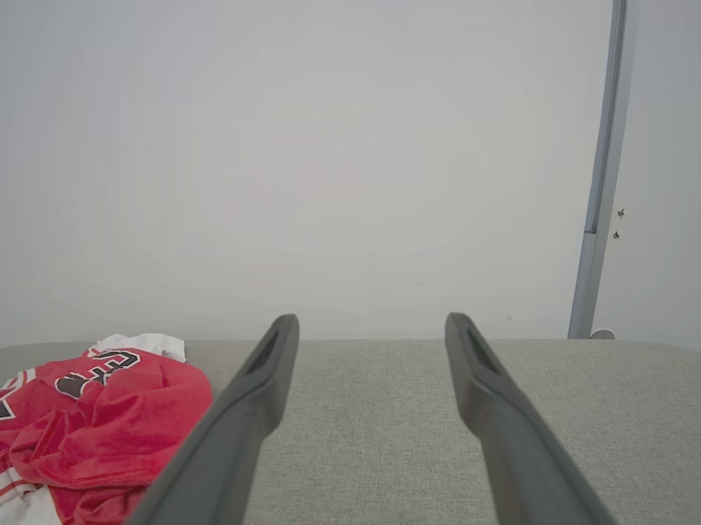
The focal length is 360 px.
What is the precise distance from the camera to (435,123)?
0.54m

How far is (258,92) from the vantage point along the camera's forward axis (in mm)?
551

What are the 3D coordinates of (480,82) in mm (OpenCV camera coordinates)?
(189, -262, 518)

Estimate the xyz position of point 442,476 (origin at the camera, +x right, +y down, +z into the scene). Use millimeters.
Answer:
(69, 162, 271)

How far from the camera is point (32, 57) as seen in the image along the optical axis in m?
0.57

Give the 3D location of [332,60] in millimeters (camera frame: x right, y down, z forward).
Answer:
(-26, -296, 528)

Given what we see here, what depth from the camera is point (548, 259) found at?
1.908 ft

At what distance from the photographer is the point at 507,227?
1.885 feet

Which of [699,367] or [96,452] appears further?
[699,367]

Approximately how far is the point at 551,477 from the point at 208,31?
652 mm

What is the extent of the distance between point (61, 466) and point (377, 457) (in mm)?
230

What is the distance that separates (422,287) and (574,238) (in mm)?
255

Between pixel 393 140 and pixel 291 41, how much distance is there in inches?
8.05

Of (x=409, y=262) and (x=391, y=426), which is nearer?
(x=391, y=426)

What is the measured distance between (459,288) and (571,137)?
0.29 meters

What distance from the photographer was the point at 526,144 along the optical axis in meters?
0.54

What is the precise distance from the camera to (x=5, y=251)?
68.7cm

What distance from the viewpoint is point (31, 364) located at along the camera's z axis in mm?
538

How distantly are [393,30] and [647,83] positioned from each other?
1.284 ft

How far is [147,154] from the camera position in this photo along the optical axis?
0.60 meters

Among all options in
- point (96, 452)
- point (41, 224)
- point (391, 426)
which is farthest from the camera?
point (41, 224)

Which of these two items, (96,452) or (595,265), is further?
(595,265)

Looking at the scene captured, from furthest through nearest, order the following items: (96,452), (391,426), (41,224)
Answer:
(41,224), (391,426), (96,452)
